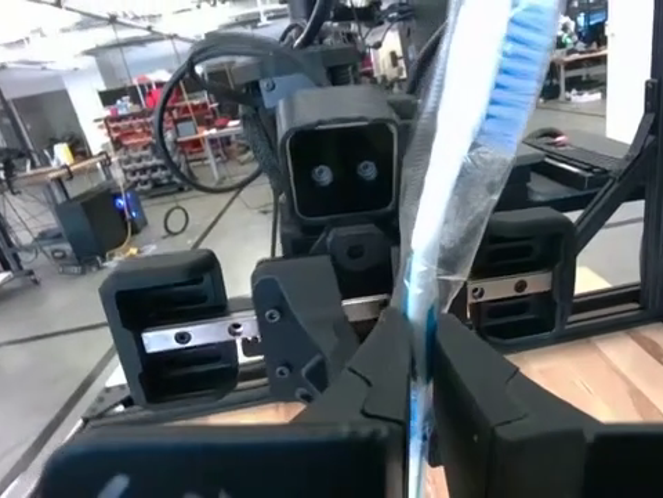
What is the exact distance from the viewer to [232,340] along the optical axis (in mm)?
195

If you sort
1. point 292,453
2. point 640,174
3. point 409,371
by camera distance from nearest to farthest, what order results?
1. point 292,453
2. point 409,371
3. point 640,174

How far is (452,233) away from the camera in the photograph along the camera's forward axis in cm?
9.4

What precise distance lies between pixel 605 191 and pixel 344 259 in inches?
16.17

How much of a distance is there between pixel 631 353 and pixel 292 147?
524mm

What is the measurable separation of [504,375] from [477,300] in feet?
0.444

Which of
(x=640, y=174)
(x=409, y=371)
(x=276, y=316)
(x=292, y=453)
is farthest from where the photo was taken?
(x=640, y=174)

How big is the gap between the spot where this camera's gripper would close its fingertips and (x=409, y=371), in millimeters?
34

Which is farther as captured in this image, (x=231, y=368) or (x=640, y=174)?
(x=640, y=174)

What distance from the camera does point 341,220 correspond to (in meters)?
0.197

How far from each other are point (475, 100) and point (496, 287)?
12.7 centimetres

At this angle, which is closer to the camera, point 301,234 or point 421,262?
point 421,262

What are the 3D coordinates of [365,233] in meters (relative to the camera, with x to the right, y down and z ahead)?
(0.015, -0.007, 0.195)

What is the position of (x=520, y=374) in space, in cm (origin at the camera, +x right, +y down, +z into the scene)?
(3.1, 2.0, 6.9)

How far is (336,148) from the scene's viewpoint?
18.4 cm

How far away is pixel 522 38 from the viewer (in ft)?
0.273

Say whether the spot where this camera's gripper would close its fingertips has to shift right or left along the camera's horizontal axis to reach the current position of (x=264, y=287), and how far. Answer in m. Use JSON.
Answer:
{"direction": "left", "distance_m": 0.047}

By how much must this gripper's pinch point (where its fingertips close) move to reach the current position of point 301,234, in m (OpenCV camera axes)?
(-0.034, -0.027, 0.093)

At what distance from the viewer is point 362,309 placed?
0.209 metres

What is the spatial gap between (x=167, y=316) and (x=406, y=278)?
0.120 meters

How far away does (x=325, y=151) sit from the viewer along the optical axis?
184 millimetres

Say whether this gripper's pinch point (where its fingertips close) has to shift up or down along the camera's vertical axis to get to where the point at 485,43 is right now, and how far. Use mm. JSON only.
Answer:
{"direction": "up", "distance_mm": 60}

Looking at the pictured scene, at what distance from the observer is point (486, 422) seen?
0.191 ft

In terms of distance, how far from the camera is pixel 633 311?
0.538m

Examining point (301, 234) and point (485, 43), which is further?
point (301, 234)

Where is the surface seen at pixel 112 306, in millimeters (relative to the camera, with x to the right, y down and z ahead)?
(-79, 21, 171)

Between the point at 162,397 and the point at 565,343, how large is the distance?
1.711ft
